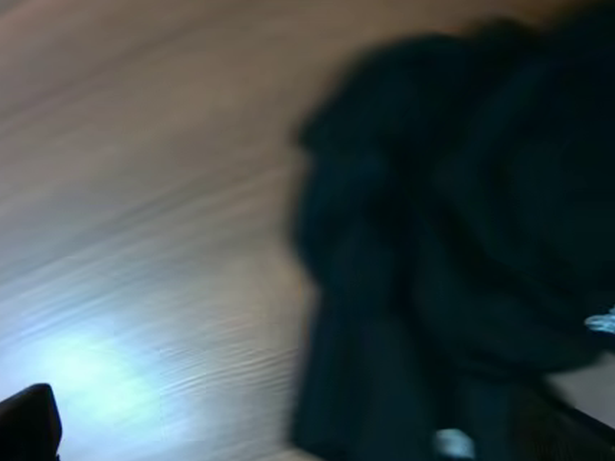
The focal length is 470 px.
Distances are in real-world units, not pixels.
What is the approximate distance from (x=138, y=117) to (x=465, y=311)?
10.07 inches

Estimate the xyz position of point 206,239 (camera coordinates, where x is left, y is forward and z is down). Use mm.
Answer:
(67, 307, 6)

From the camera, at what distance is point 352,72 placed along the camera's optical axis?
0.300 metres

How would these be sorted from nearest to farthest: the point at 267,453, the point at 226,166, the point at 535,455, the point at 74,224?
the point at 535,455 → the point at 267,453 → the point at 226,166 → the point at 74,224

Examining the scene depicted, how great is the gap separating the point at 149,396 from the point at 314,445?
0.371 feet

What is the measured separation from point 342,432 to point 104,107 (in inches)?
11.01

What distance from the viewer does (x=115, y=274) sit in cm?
31.9

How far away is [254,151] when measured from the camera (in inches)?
12.14

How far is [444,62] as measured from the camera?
9.98 inches

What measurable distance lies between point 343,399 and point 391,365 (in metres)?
0.036

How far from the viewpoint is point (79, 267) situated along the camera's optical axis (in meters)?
0.327

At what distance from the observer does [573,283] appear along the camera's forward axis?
214 millimetres

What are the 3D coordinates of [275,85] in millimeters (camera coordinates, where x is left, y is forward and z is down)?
(21, 312, -96)

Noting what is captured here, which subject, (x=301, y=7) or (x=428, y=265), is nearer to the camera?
(x=428, y=265)

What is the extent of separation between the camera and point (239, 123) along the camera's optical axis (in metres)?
0.314

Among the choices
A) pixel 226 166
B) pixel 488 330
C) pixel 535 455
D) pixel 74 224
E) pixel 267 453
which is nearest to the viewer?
pixel 535 455

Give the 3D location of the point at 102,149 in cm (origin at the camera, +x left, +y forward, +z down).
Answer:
(15.0, 33.8, -6.0)

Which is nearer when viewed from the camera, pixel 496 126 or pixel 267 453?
pixel 496 126

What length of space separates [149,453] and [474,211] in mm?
246

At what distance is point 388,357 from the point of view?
249mm

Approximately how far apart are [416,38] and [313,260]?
13.8cm

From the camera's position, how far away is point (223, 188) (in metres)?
0.309

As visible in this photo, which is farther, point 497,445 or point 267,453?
point 267,453
